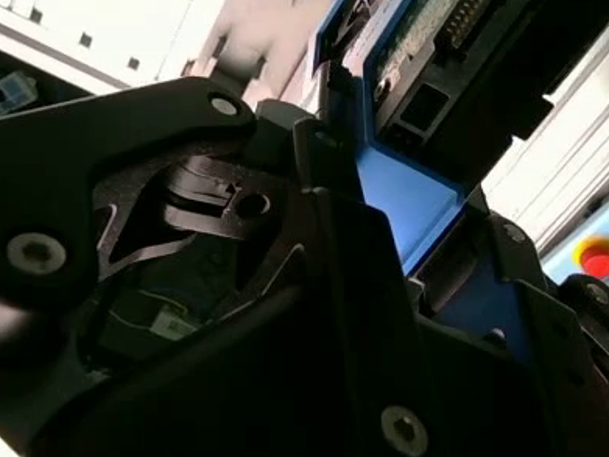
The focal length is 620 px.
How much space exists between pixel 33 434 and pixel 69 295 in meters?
0.014

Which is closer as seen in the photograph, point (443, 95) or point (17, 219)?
point (17, 219)

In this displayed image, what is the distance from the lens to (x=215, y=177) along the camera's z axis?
0.354 ft

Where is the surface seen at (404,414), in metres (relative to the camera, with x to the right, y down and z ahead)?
(0.011, 0.021, 0.070)

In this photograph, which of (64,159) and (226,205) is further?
(226,205)

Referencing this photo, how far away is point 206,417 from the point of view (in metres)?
0.068

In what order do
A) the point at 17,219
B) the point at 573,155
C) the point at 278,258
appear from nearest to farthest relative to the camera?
the point at 17,219
the point at 278,258
the point at 573,155

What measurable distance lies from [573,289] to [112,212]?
0.089 m

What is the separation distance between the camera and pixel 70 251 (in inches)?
2.86

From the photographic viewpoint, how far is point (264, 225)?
0.374 ft

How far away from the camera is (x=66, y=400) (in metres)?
0.071

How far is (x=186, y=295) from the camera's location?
170.9cm

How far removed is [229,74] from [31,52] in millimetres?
157

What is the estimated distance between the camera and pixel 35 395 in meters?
0.070

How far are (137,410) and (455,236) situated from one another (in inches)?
3.44

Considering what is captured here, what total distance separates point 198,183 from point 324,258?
0.032m

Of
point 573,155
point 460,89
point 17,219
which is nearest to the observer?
point 17,219

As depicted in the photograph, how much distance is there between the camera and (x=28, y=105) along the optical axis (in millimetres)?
1430

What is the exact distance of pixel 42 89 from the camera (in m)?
1.407

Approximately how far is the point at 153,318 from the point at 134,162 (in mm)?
1734

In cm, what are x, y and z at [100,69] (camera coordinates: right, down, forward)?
(-16.4, -12.8, 49.6)

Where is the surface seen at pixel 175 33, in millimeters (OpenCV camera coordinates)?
(-101, -152, 475)
